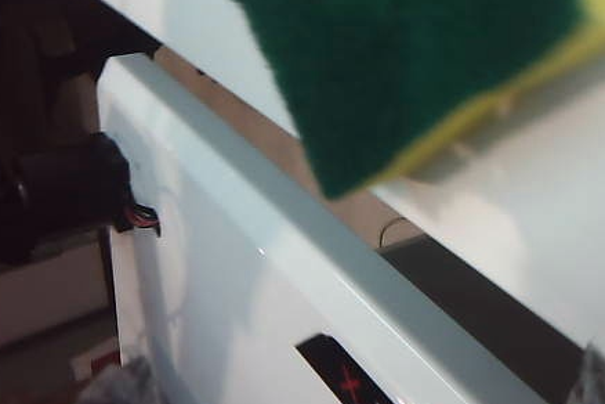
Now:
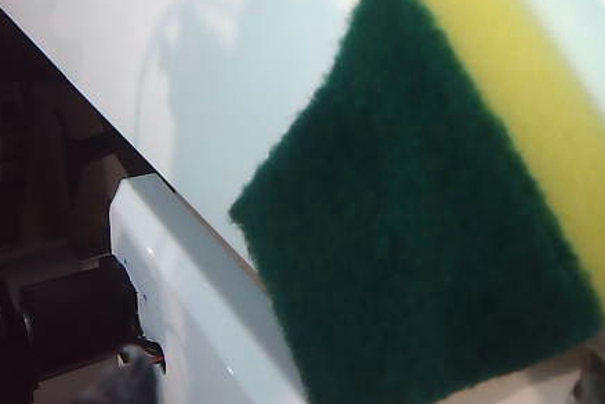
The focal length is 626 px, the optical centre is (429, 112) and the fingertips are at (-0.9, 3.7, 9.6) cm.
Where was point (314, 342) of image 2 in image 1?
[313, 104]
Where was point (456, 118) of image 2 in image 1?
out of view
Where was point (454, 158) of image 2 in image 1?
out of view
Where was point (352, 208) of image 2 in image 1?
out of view
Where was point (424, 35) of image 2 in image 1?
out of view
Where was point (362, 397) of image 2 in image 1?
[358, 144]
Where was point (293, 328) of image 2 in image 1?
[293, 95]
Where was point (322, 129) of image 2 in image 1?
out of view
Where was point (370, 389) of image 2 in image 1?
[367, 136]
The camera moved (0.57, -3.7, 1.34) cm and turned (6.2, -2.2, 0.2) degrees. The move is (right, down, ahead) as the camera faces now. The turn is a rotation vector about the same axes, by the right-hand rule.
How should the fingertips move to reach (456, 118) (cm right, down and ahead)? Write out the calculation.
Same point in image 1: out of view, so can't triangulate
Depth by eye ≈ 10.2 cm
Right of the camera = (x - centre x) × depth / focal length = (456 - 429) × 10.2 / 626 = 0.4 cm
Down from the camera = (y - centre y) × depth / focal length = (118 - 112) × 10.2 / 626 = 0.1 cm
From the fingertips = (right, down, depth) - fingertips = (0.4, 0.1, 10.2) - (-0.9, 3.7, 9.6) = (1.3, -3.6, 0.6) cm
If I closed now, would that point be between the fingertips? no
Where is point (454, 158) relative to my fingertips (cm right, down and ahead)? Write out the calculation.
Same point in image 1: out of view, so can't triangulate
Depth by eye ≈ 10.5 cm
Right of the camera = (x - centre x) × depth / focal length = (454 - 429) × 10.5 / 626 = 0.4 cm
Down from the camera = (y - centre y) × depth / focal length = (158 - 112) × 10.5 / 626 = 0.8 cm
From the fingertips = (right, down, depth) - fingertips = (0.4, 0.8, 10.5) - (-0.9, 3.7, 9.6) = (1.3, -2.9, 0.9) cm
If I closed now, would that point be between the fingertips? no
